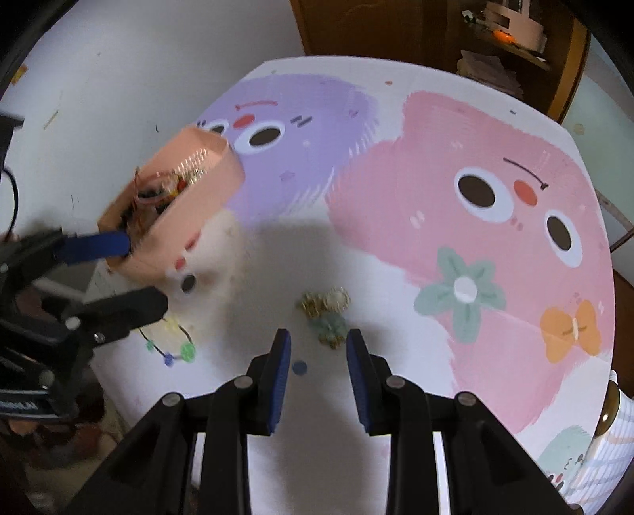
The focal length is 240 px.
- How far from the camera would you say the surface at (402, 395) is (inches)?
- roughly 2.8 inches
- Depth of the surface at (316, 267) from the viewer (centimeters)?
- roughly 18.7 centimeters
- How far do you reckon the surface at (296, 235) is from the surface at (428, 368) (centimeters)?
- roughly 14.5 centimeters
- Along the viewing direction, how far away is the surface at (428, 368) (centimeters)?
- roughly 14.6 centimeters
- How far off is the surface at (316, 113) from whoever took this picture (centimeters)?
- roughly 26.1 centimeters
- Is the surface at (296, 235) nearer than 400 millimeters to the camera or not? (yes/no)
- yes
